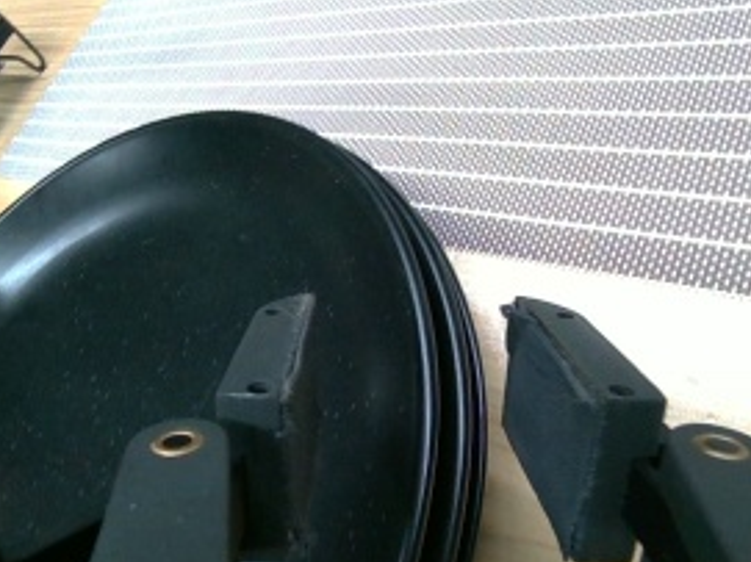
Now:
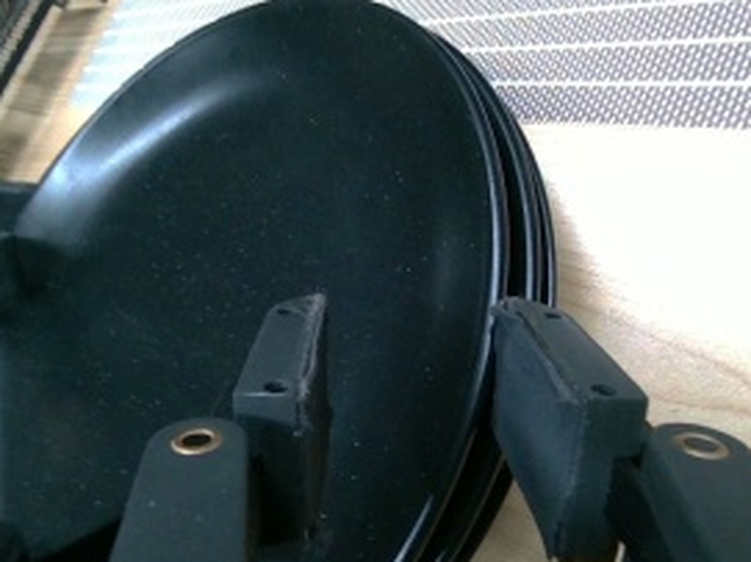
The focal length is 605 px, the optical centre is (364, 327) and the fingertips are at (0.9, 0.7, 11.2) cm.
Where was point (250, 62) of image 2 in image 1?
[181, 169]
